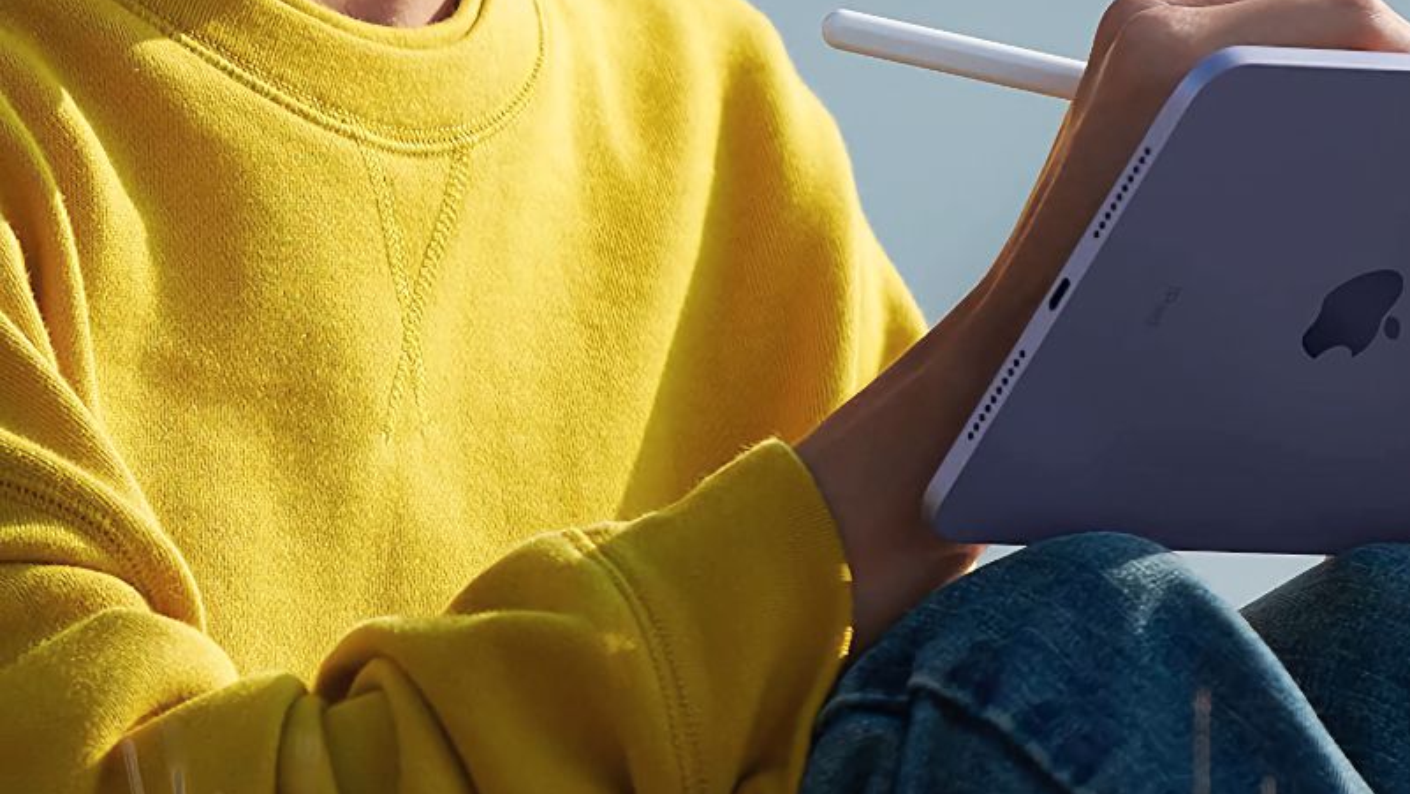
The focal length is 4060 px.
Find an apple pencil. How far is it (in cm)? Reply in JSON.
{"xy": [953, 53], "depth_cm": 100.7}
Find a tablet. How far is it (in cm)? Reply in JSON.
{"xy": [1338, 296], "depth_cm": 90.4}
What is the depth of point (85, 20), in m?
0.950
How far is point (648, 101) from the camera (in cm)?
114.7
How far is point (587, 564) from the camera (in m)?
0.860
